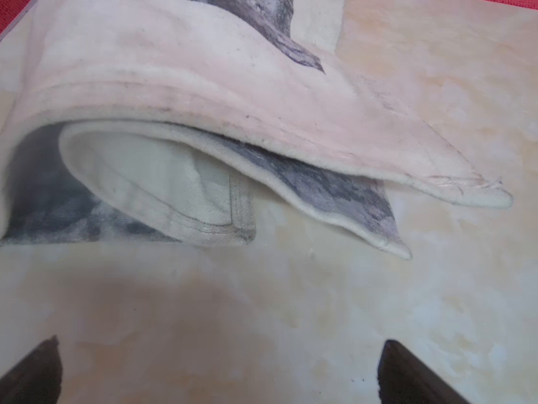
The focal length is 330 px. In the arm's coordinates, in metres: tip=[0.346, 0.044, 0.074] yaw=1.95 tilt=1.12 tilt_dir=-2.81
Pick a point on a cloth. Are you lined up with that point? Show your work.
Cloth: at (190, 88)
Going straight down, the gripper lands at: (208, 380)
Error right in the picture: about -0.014 m
Error up in the picture: about 0.073 m
Picture right, in the arm's axes = (cos(yaw), sin(yaw)) = (cos(1.95), sin(1.95)) = (-0.370, 0.929)
Picture up, in the arm's axes = (-sin(yaw), cos(yaw)) = (-0.929, -0.370)
Move = error right * picture right + error up * picture up = -0.014 * (-0.370, 0.929) + 0.073 * (-0.929, -0.370) = (-0.063, -0.040) m
New position = tip + move = (0.346, 0.044) + (-0.063, -0.040) = (0.283, 0.004) m
Distance to move = sqrt((-0.063)^2 + (-0.040)^2) = 0.075 m
Lined up (within 0.02 m)? 0.075 >= 0.02, so no
